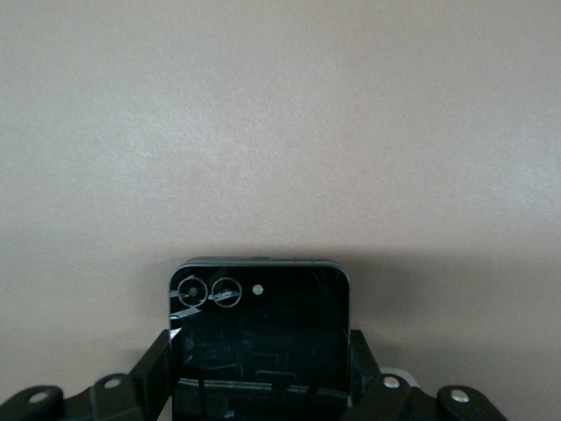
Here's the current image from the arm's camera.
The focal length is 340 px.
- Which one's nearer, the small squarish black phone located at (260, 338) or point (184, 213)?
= small squarish black phone located at (260, 338)
